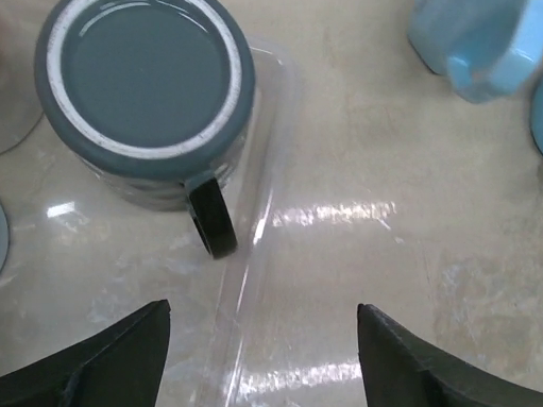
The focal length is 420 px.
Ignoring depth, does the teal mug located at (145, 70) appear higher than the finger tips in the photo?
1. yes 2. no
1

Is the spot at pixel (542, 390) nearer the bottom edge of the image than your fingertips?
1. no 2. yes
2

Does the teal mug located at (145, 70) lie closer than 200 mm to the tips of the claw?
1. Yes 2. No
1

